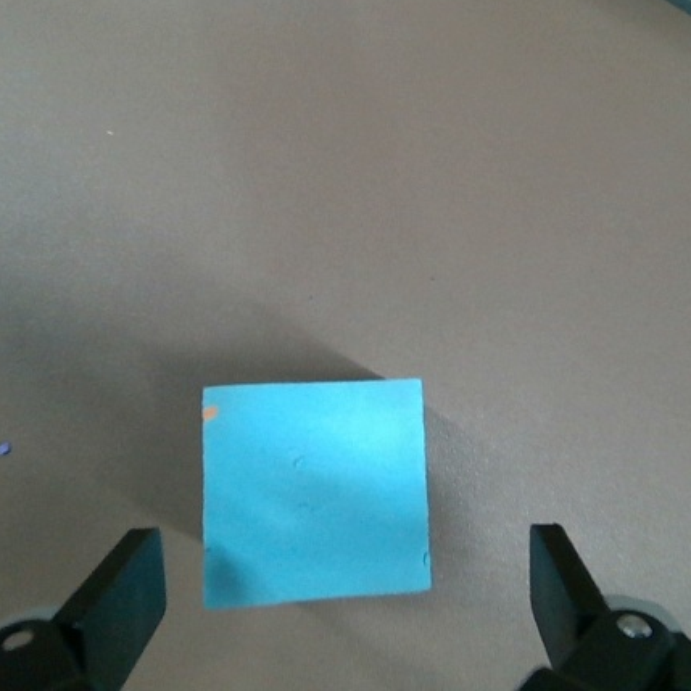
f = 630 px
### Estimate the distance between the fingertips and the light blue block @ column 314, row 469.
It's 20 millimeters.

